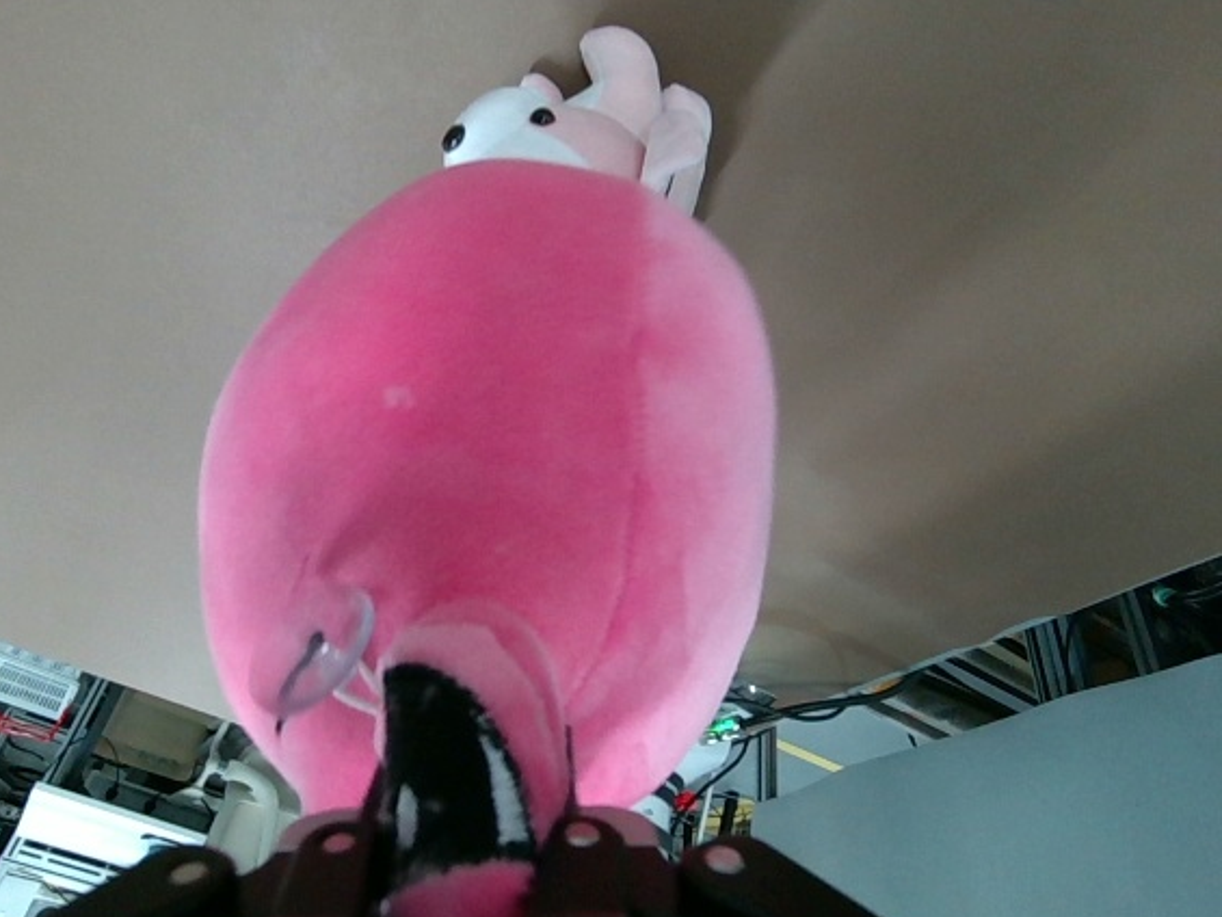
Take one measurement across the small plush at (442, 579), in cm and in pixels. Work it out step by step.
Real size ≈ 13.8 cm
Edge pixels: (290, 779), (707, 234)
Size in pixels = sqrt((707 - 290)^2 + (779 - 234)^2) = 686 px
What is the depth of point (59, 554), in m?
1.077
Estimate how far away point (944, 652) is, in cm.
89.5
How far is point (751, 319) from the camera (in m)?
0.181
